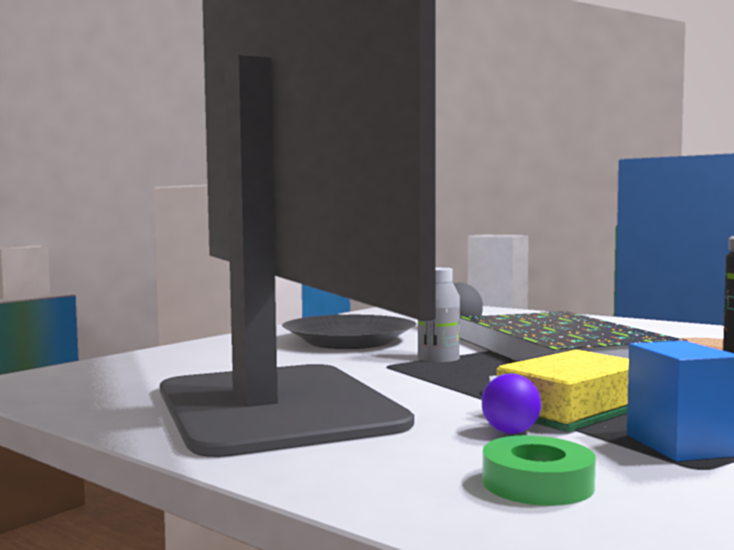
Prompt: How far away does the book near [552, 335] sit from the point where this was shot? Give it in millimeters.
Response: 776

Prompt: Report the depth value at the sponge near [575, 388]. Give it in millimeters.
Response: 525

Prompt: Does the camera see the point at [193, 211] at a greater distance than the bottle near [446, 324]?
Response: yes

Prompt: Work out how far the point at [424, 464] is from the camera's viewpoint. Give it in millimeters.
Response: 465

Prompt: Guess how far the point at [213, 129] is from the lens. Give it in millimeters.
Response: 796

Prompt: From the camera, how far is the point at [592, 410]? Give it in millimeters.
Response: 540

Prompt: please estimate depth for the point at [223, 252]
Give it in millimeters.
Response: 771

